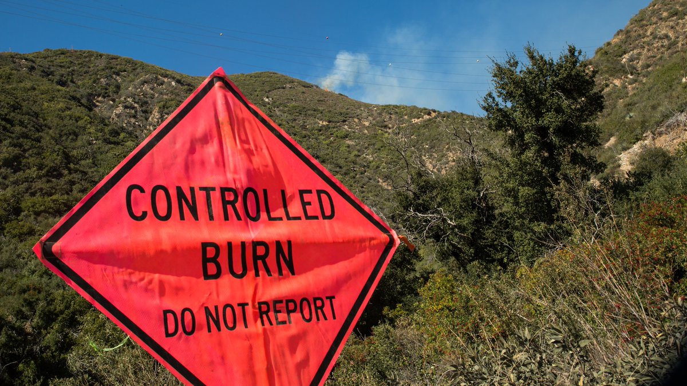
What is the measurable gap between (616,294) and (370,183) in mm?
35376

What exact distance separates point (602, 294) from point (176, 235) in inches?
153

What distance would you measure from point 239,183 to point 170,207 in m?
0.38

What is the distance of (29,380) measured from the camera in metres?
14.9

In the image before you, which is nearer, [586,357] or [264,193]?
[264,193]

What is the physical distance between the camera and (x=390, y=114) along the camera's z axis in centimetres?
6075

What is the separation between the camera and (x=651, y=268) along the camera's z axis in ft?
22.4

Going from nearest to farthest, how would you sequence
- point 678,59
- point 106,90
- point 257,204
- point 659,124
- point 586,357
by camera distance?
1. point 257,204
2. point 586,357
3. point 659,124
4. point 678,59
5. point 106,90

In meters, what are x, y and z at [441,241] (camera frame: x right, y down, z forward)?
(5.36, 2.67, 26.22)

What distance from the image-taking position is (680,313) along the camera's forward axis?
12.4 ft

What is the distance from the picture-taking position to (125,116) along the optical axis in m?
45.3

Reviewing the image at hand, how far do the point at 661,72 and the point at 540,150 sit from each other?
15489 mm

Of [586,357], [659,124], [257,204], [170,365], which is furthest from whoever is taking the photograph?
[659,124]

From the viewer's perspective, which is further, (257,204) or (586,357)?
(586,357)

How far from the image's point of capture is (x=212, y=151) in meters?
2.68

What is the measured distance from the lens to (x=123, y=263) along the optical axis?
232 centimetres

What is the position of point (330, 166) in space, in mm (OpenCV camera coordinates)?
(-1131, -2362, 41906)

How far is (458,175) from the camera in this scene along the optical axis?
85.4 feet

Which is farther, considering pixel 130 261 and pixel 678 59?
pixel 678 59

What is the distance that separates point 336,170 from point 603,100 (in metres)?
22.8

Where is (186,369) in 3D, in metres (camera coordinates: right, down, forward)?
(-0.76, 0.85, 2.30)

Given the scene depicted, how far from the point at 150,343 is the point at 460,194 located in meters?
24.0

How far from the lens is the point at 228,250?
2510mm
